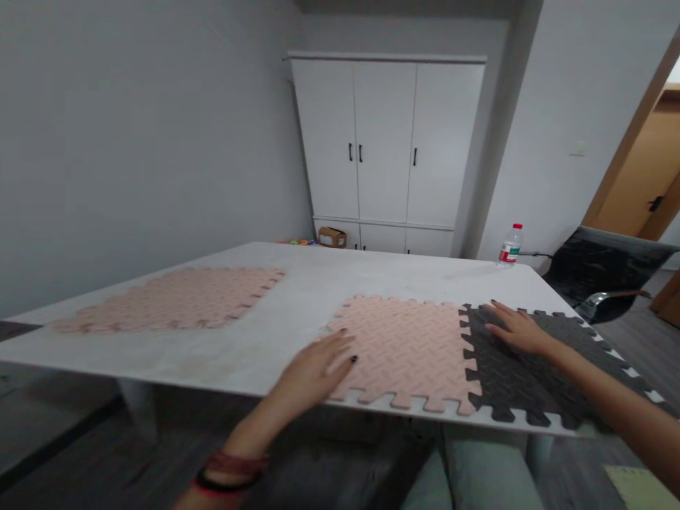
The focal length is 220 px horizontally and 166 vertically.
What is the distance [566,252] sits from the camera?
0.955 m

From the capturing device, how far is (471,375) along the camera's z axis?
32.0cm

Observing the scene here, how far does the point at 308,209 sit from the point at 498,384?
1.928m

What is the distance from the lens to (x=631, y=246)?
0.642 metres

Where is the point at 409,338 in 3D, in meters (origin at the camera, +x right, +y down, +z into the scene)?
(0.134, 0.223, 0.427)

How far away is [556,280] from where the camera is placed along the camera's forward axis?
1008 millimetres

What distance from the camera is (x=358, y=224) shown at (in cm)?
179.4

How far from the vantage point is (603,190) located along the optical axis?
902 millimetres

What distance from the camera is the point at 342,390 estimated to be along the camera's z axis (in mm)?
354

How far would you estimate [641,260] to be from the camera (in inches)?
23.68

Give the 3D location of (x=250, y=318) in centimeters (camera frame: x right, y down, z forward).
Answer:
(-18.0, 18.3, 58.3)

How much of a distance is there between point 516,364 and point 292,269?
0.720 meters

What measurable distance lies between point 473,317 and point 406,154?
140.4 centimetres

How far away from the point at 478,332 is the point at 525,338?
0.113m

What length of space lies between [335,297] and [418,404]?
368 mm

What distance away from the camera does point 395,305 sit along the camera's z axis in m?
0.554

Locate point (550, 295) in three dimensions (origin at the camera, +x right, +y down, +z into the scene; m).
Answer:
(0.595, 0.163, 0.487)

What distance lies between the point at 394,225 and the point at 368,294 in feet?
3.931
